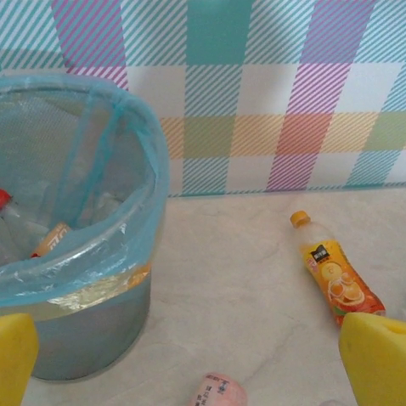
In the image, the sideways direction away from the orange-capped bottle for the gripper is left.
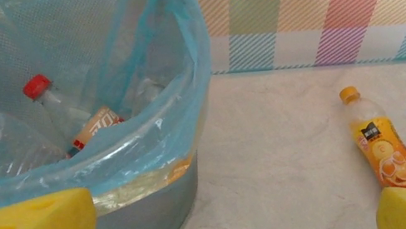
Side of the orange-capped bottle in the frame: right.
